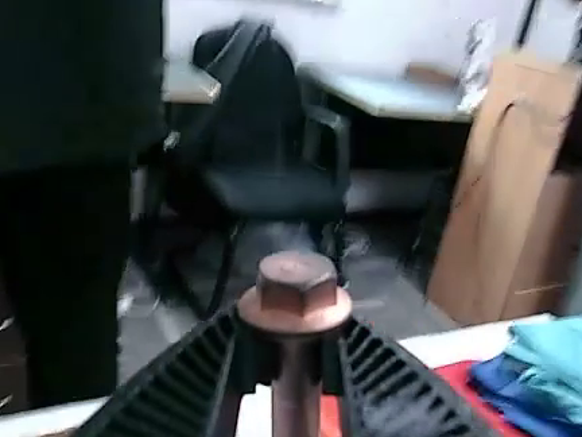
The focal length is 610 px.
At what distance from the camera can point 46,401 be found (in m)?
0.976

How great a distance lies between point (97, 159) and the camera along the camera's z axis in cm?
78.6

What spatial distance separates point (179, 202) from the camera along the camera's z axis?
1.886 metres

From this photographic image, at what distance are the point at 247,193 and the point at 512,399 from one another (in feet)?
4.008

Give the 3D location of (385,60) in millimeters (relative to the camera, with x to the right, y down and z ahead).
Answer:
(350, -583, 2218)

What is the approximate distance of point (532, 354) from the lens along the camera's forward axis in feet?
1.862

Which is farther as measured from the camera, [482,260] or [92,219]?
[482,260]

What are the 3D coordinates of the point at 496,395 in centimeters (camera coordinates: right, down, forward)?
(19.2, 16.5, 56.3)

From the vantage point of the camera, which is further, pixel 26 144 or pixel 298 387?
pixel 26 144

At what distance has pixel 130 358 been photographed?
61.04 inches

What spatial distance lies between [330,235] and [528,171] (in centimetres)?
74.4

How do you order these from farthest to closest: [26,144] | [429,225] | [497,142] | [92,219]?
[429,225], [497,142], [92,219], [26,144]

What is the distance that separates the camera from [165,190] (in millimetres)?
1902

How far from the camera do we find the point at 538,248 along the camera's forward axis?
1.775 m

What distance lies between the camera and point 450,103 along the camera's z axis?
196.1cm

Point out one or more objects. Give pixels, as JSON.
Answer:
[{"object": "copper bolt", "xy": [294, 390]}]

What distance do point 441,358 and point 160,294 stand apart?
130.6 cm

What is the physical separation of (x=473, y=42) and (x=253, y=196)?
867 mm
